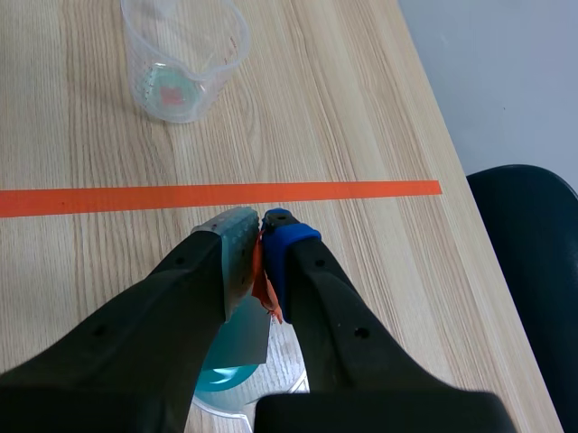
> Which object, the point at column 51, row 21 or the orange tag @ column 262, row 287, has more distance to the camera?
point at column 51, row 21
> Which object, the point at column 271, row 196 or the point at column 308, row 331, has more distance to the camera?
point at column 271, row 196
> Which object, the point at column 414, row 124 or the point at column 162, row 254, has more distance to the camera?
point at column 414, row 124
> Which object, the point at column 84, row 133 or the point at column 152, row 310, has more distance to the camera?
point at column 84, row 133
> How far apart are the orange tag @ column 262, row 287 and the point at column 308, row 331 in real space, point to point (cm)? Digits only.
4.2
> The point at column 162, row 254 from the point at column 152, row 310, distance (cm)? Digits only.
21.9
